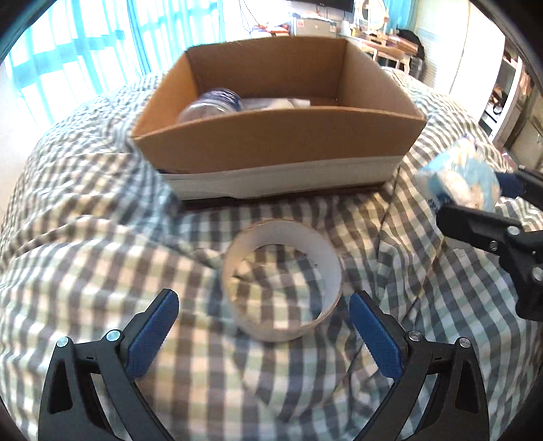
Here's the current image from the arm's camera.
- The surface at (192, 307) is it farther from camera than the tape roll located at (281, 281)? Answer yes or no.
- no
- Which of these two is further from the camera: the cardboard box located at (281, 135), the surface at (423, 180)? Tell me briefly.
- Farther: the cardboard box located at (281, 135)
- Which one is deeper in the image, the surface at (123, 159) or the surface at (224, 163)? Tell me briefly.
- The surface at (123, 159), I'd say.
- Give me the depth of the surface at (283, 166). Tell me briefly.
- I'd say 14.8 cm.
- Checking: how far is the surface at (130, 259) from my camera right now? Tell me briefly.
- Roughly 12.3 cm from the viewpoint.
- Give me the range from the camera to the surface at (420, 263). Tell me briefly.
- 14.7 cm.
